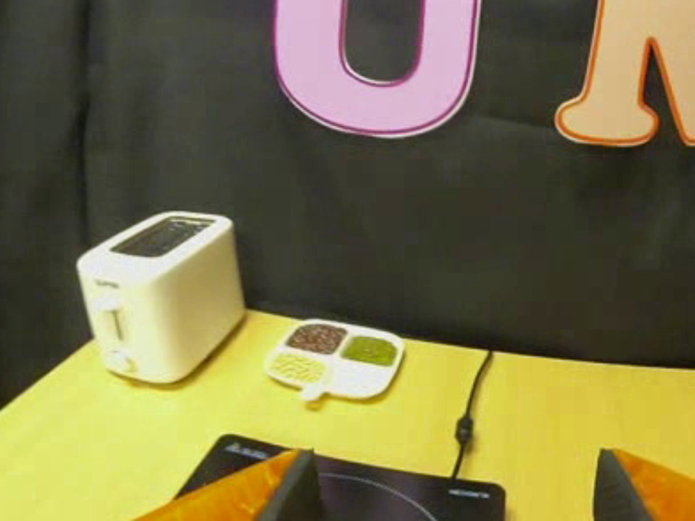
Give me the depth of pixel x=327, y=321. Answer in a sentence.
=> Pixel x=327, y=321 has a depth from the camera of 786 millimetres.
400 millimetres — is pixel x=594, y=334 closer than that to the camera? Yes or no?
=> No
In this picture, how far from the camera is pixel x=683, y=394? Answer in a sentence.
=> Looking through the camera, pixel x=683, y=394 is about 614 millimetres away.
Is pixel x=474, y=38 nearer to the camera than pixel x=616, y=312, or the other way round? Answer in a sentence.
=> Between pixel x=616, y=312 and pixel x=474, y=38, the one more in the foreground is pixel x=474, y=38.
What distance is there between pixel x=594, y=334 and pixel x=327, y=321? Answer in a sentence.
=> Pixel x=594, y=334 and pixel x=327, y=321 sit about 365 millimetres from each other.
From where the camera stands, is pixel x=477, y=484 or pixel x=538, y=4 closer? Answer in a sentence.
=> Comparing how far pixel x=477, y=484 and pixel x=538, y=4 are from the camera, the nearer is pixel x=477, y=484.
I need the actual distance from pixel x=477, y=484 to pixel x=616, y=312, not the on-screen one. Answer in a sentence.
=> Between pixel x=477, y=484 and pixel x=616, y=312, the distance is 350 millimetres.
